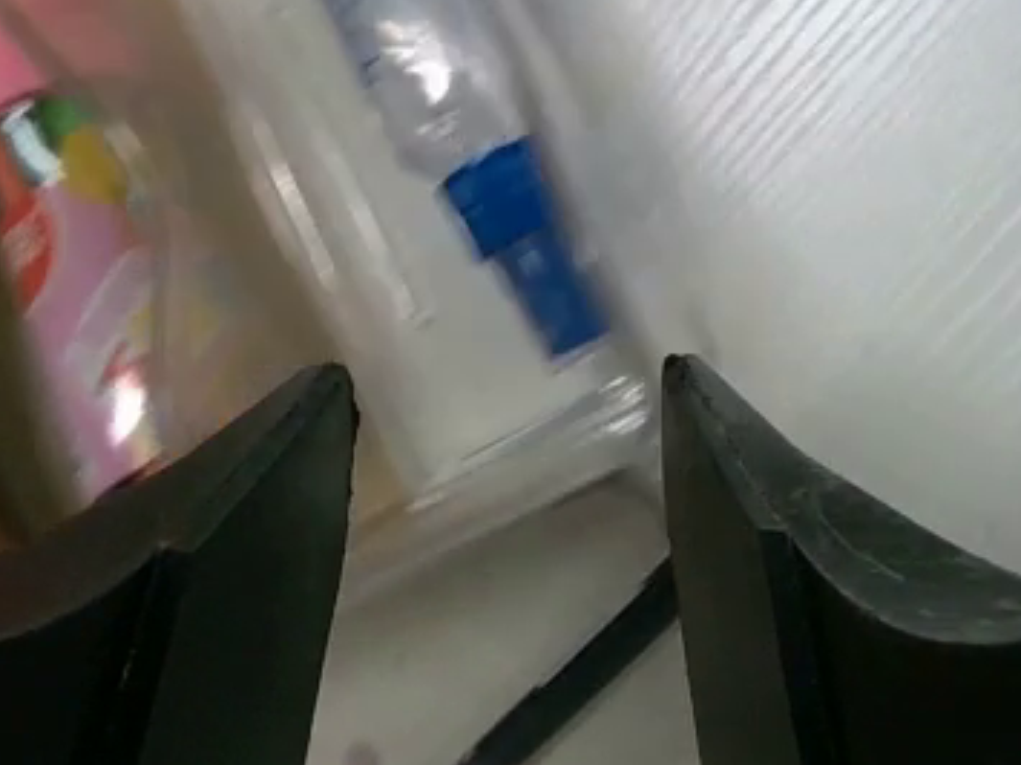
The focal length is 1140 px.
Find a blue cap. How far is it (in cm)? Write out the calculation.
Position in the image: (498, 197)
Endpoints: (483, 159), (577, 346)
Size in the image = sqrt((577 - 483)**2 + (346 - 159)**2) = 209 px
True size ~ 3.8 cm
Distance = focal length * true size / size in the image = 1140 * 3.8 / 209 = 20.7 cm
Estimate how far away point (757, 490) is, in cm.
9.6
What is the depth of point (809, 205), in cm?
21.4
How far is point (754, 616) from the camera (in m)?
0.084
